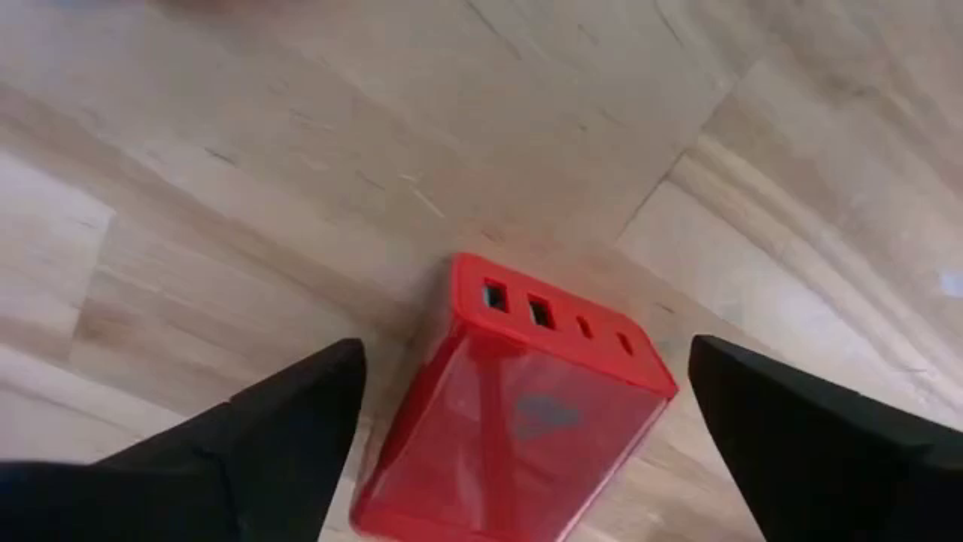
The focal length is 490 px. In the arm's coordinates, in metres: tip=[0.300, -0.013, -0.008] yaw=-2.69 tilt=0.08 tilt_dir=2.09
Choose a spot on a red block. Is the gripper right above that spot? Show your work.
Red block: pixel (521, 407)
Spot straight below the gripper: (539, 352)
Offset right in the image ≈ -0.005 m
Offset up in the image ≈ 0.004 m
Image right, in the arm's axes = (cos(yaw), sin(yaw)) = (cos(-2.69), sin(-2.69)) = (-0.900, -0.436)
Image up, in the arm's axes = (-sin(yaw), cos(yaw)) = (0.436, -0.900)
Move = offset right * image right + offset up * image up = -0.005 * (-0.900, -0.436) + 0.004 * (0.436, -0.900) = (0.006, -0.001) m
Goal = tip + move = (0.300, -0.013) + (0.006, -0.001) = (0.306, -0.014) m
Distance to move = sqrt(0.006^2 + (-0.001)^2) = 0.006 m
Lined up (within 0.02 m)? 0.006 < 0.02, so yes
